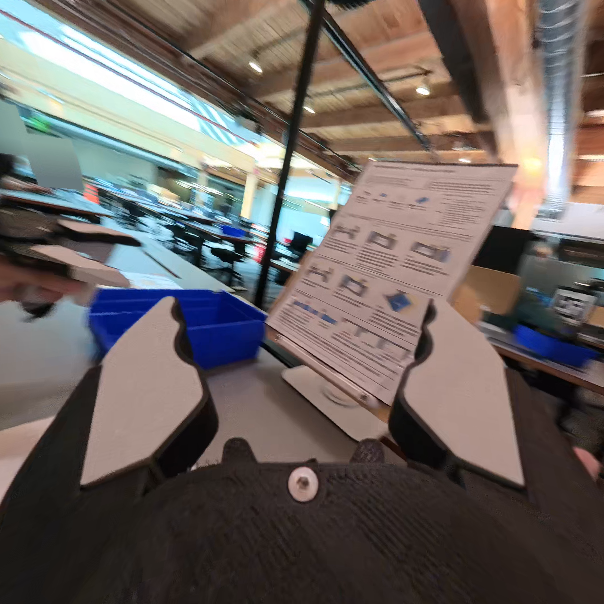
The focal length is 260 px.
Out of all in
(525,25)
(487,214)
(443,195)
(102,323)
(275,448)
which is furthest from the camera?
(525,25)

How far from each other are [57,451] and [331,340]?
0.407 metres

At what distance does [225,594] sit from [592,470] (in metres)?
0.682

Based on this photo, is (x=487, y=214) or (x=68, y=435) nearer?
(x=68, y=435)

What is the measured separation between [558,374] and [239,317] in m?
1.445

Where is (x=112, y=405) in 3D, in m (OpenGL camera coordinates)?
(-0.050, -0.028, -0.069)

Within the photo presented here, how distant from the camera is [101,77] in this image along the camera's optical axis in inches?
182.03

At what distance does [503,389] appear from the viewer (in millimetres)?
73

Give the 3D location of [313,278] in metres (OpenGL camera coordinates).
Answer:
(0.024, 0.048, -0.530)

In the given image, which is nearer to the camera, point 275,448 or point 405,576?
point 405,576

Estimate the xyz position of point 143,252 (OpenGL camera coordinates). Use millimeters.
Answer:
(-817, 255, -1345)

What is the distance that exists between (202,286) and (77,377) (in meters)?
0.634

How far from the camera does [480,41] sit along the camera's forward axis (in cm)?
213.8

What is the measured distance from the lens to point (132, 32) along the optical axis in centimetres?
386.1

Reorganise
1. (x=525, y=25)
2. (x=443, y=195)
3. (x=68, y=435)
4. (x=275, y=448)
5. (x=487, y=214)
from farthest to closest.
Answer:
(x=525, y=25) → (x=443, y=195) → (x=487, y=214) → (x=275, y=448) → (x=68, y=435)

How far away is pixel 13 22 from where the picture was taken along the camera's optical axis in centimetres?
389.7

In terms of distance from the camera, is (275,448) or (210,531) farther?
(275,448)

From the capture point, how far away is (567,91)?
2.197 m

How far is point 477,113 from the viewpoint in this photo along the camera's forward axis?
2.567 m

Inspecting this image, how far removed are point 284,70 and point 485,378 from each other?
581.4 centimetres

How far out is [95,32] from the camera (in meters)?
3.723

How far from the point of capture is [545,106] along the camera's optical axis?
2.453 meters

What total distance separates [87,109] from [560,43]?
668.8cm
